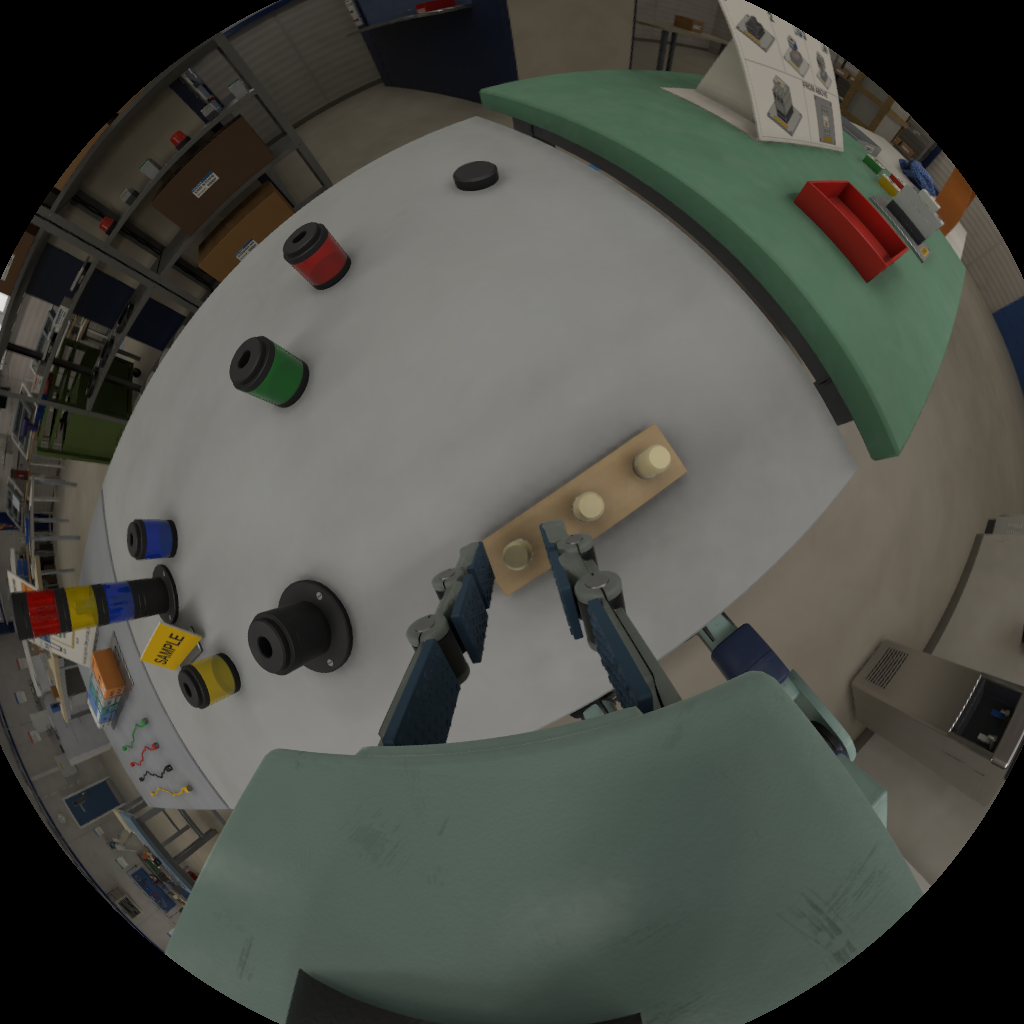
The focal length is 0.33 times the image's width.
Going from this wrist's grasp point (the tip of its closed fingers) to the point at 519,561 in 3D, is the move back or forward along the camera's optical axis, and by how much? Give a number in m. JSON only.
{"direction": "forward", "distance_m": 0.019}

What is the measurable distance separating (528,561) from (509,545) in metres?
0.014

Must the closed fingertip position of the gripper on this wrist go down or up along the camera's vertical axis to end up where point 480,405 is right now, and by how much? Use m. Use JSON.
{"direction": "up", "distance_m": 0.106}

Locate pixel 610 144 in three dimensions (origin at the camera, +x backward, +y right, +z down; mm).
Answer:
(-197, 106, -395)

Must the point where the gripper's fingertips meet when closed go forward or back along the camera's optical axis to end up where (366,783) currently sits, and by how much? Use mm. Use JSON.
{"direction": "back", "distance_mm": 132}

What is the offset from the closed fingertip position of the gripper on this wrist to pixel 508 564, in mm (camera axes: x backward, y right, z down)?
(-20, -4, 1)

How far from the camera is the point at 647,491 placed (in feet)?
0.694

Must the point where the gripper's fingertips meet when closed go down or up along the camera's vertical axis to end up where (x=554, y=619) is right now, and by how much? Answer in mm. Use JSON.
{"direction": "down", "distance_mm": 48}

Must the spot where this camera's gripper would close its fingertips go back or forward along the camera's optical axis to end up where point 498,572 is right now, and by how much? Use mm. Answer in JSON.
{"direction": "forward", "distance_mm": 52}

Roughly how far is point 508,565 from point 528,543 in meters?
0.026

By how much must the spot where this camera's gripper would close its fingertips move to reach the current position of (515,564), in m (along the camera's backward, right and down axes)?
(-0.019, -0.001, 0.001)

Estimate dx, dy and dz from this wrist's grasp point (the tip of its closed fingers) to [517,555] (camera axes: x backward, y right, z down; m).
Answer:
(-0.019, 0.001, -0.004)

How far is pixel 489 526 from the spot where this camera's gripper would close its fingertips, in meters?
0.073

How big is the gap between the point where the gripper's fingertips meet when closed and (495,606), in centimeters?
7.8

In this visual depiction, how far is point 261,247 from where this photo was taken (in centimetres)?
28.5

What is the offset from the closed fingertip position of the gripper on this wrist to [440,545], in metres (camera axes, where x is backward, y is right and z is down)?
(-0.072, -0.054, -0.004)

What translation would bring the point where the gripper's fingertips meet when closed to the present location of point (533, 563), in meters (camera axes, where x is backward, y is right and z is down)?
(-0.050, 0.011, 0.005)

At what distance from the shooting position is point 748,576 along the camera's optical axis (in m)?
0.214

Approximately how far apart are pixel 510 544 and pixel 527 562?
0.55 inches

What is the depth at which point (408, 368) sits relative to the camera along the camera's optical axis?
0.247m
